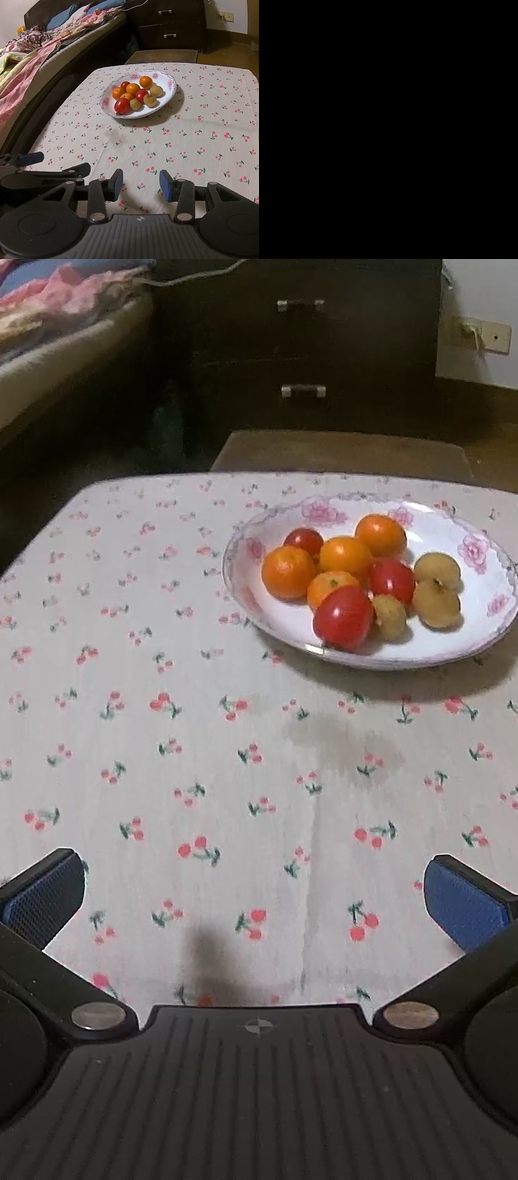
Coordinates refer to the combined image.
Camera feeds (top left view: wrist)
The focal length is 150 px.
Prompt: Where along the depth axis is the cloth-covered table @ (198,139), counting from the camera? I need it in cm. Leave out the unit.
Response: 25.1

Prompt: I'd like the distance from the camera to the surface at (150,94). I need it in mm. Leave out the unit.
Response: 318

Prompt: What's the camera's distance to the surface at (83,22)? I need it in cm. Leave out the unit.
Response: 61.5

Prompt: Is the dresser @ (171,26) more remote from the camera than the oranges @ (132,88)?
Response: Yes

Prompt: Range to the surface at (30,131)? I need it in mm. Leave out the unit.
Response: 401

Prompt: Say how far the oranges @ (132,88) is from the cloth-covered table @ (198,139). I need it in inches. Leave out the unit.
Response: 7.7

